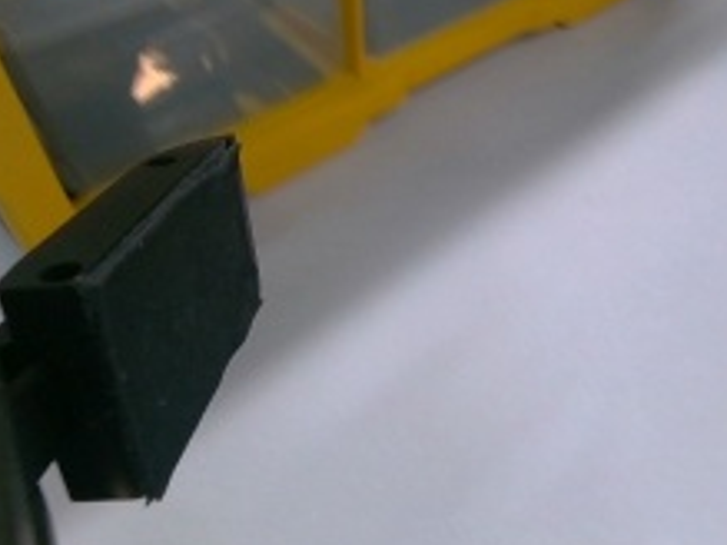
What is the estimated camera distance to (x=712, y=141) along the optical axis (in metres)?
0.306

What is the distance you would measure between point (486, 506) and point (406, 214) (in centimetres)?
11.8

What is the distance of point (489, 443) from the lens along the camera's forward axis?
221 millimetres

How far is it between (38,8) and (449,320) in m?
0.150

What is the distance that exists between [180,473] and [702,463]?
15.7 centimetres

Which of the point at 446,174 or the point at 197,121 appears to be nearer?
the point at 197,121

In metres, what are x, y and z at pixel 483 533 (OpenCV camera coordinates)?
(0.034, 0.074, 0.204)

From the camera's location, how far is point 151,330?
0.272ft

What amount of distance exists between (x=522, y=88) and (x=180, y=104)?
0.519 feet

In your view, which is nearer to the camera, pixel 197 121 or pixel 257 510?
pixel 257 510

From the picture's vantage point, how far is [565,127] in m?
0.312

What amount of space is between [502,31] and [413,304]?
15.5 cm

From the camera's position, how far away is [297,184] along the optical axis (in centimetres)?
29.3

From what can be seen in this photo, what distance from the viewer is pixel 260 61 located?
26.5 cm

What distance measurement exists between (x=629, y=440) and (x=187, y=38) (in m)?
0.190

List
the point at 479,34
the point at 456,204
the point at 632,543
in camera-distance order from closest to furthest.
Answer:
the point at 632,543 → the point at 456,204 → the point at 479,34

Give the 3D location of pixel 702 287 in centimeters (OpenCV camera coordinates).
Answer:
(12.7, 0.6, 25.5)

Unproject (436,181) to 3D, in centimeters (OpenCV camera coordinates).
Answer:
(3.0, -3.7, 29.3)

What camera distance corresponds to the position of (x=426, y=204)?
0.285 m

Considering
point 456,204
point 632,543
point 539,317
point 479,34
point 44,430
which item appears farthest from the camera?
point 479,34

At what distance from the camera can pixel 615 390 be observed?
230mm

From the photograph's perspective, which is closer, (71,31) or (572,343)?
(71,31)

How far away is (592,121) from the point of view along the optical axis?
1.034 ft
